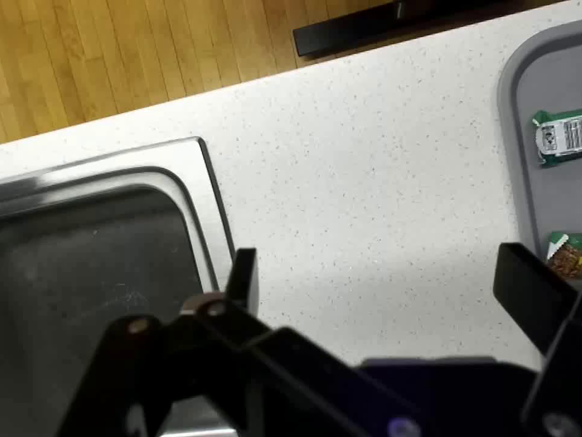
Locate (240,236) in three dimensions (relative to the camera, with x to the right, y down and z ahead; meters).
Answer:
(-0.056, 0.020, 0.493)

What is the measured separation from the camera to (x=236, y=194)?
486 mm

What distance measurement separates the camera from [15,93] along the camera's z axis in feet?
4.91

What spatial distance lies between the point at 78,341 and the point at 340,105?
555mm

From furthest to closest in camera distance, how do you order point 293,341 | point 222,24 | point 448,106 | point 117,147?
1. point 222,24
2. point 117,147
3. point 448,106
4. point 293,341

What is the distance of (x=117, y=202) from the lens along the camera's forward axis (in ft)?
2.04

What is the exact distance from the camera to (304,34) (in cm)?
123.7

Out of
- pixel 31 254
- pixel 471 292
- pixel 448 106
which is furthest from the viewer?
pixel 31 254

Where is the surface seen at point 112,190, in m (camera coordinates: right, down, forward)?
(-0.211, -0.033, 0.523)

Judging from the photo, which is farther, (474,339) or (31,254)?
(31,254)

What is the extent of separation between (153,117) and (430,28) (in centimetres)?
93.6

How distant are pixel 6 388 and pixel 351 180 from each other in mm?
600

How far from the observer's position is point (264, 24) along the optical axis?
4.324ft

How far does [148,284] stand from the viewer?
66.6 cm

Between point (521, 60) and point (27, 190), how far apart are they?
21.71 inches

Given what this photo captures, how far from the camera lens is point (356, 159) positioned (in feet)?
1.50

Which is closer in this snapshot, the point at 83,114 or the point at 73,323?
the point at 73,323

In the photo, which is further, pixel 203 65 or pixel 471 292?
pixel 203 65

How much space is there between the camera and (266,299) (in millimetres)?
501

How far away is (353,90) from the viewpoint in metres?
0.45

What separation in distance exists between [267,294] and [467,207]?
0.23 metres

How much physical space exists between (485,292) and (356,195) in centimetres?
16.8

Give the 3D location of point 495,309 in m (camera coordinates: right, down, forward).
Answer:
(0.214, 0.095, 0.462)
